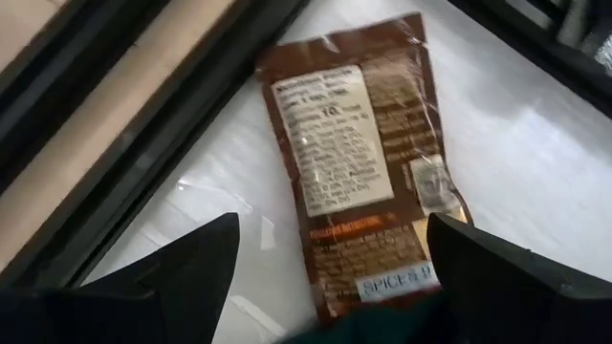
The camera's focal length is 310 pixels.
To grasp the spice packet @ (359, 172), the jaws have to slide right.
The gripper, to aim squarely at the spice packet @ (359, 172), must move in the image up.
